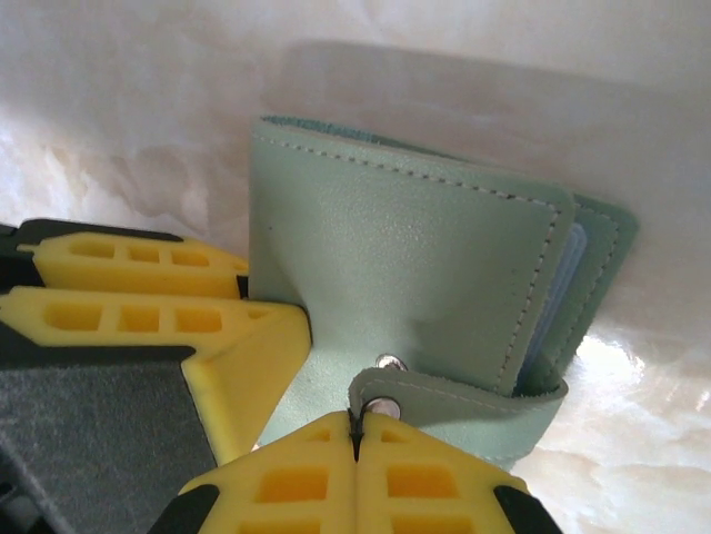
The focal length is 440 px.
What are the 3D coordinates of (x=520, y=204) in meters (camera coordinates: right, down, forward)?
(0.029, -0.012, 0.076)

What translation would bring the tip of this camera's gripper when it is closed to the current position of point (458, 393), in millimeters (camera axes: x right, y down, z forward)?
(21, -10, -1)

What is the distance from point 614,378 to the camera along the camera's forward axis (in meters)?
0.10

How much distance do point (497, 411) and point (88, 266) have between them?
0.328 feet

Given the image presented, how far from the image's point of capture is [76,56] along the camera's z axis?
0.14 metres

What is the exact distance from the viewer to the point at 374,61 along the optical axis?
97 millimetres

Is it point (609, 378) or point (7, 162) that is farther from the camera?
point (7, 162)

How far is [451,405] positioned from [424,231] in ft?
0.12

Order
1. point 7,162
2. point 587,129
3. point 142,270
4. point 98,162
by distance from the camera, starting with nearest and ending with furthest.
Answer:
point 587,129 < point 142,270 < point 98,162 < point 7,162

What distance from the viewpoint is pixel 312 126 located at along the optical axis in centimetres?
10.9

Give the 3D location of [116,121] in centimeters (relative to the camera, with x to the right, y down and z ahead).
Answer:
(-8.1, -5.1, 14.7)

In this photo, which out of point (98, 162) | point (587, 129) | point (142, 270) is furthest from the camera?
point (98, 162)

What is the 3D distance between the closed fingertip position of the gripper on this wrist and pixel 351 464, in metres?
0.03

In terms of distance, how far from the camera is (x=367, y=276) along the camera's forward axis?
3.79 inches

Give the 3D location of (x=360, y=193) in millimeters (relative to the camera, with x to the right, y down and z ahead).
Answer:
(1, -16, 88)

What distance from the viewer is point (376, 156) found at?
0.08 metres

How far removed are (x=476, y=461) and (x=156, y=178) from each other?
134mm

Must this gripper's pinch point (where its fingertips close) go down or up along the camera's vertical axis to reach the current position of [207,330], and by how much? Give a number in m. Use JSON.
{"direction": "up", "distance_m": 0.021}

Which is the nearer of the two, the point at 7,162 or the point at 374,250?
the point at 374,250

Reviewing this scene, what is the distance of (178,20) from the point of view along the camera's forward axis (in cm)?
11.8

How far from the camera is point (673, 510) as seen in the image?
0.11 meters

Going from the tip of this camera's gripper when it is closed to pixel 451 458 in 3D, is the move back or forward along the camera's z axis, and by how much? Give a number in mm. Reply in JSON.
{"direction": "back", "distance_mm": 23}

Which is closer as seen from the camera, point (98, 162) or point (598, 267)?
point (598, 267)

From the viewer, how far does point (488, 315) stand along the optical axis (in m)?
0.09

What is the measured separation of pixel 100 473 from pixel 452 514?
6.9 cm

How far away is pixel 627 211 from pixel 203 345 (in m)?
0.09

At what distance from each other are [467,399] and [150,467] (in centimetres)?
6.7
